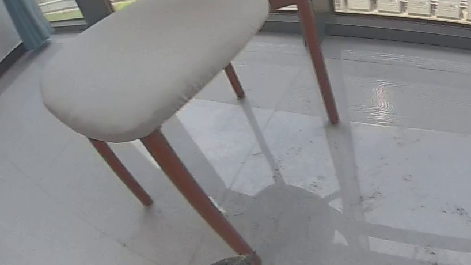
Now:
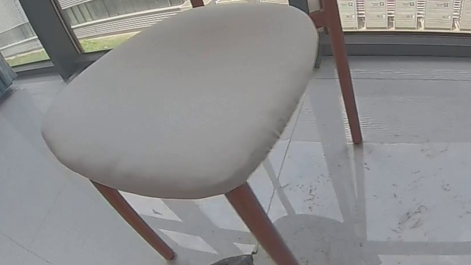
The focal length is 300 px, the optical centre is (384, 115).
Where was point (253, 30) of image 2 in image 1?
[207, 6]
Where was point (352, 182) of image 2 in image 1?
[318, 158]
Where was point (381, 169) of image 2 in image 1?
[349, 150]
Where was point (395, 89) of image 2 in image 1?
[385, 74]
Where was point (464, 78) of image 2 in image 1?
[460, 70]
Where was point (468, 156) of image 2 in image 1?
[439, 150]
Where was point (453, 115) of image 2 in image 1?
[436, 107]
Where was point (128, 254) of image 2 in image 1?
[116, 195]
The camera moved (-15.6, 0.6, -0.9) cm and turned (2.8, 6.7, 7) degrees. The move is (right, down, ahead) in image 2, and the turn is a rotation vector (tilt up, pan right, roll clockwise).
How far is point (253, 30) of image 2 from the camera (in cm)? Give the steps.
In image 1: (207, 6)
Lens distortion: too large to triangulate
Depth ≈ 39.1 cm
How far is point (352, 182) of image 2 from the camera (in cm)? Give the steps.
In image 1: (318, 158)
Lens distortion: small
Corrected for the turn = (318, 158) rotated by (-2.8, -6.7, -7) degrees = (286, 185)
Shift in x = 286 - 352 = -66 px
Pixels from centre = 286 - 384 = -98 px
Depth = (focal length · move right - pixels from centre · move ahead) / shift = (300 · (-15.6) - (-98) · (-0.9)) / (-66) = (-4680 - 88.2) / (-66) = -4768.2 / (-66) = 72.2 cm
